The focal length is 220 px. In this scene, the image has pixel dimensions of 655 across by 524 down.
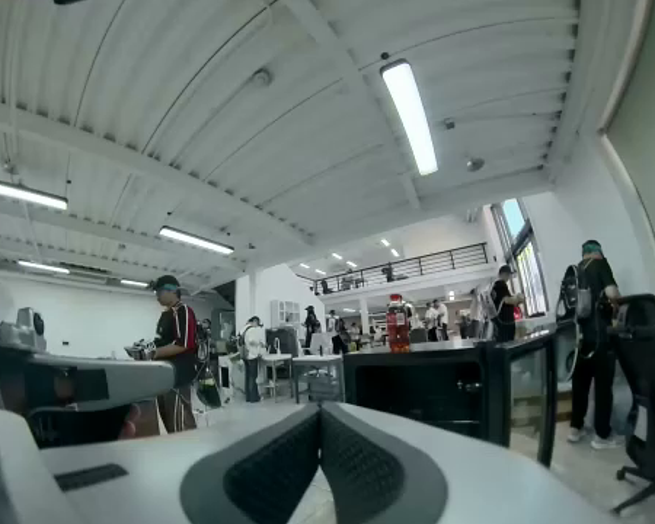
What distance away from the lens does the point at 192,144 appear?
1693 millimetres

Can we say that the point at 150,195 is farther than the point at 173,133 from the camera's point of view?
Yes

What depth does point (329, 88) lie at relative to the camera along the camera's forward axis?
143.7 cm

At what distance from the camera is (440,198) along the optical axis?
9.025 ft

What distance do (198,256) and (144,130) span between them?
2.691 meters

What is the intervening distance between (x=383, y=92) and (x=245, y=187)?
167.1 cm

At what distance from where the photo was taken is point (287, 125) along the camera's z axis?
1.725 m

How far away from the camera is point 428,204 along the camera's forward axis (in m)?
2.825

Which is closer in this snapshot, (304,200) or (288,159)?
(288,159)

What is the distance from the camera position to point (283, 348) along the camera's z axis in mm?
3771

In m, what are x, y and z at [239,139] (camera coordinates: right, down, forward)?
(-0.752, -1.097, 1.761)

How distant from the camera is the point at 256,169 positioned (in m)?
2.157

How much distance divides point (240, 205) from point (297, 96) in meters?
1.504

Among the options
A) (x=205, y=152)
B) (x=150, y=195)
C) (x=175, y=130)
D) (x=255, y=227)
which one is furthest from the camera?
(x=255, y=227)

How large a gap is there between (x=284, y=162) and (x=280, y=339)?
9.862 feet

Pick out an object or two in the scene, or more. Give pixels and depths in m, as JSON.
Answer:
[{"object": "red bottle", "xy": [398, 319], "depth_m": 0.574}]

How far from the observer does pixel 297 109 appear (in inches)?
62.50

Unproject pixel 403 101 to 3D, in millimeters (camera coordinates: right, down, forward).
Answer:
(503, -1072, 1287)
